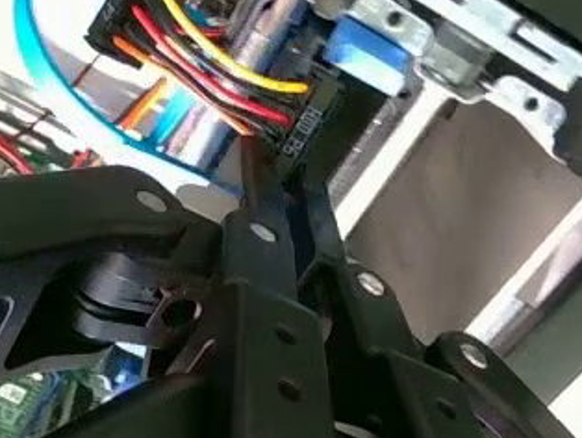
**Give me the direct distance from the spot at pixel [262, 106] to the black power plug located at [301, 128]. [centimeters] Reply in plain English.**
About 1.1 cm apart.

**Estimate how far the spot at pixel [321, 398] lies from the spot at pixel [341, 154] in the physical scene. [centimeters] Reply in plain English.**
It's about 9.6 cm.

**Please verify whether the lens is less than 40 cm from the black power plug located at [301, 128]. Write 1 for yes and 0 for no.**
1

**Please tell me the depth of the spot at pixel [345, 167] as seen from the camera. [centimeters] Reply in plain English.**
About 17.7 cm.

**Find the distance between the spot at pixel [321, 398] and the camera. [centimeters] Reply in plain English.**
The spot at pixel [321, 398] sits about 8.6 cm away.

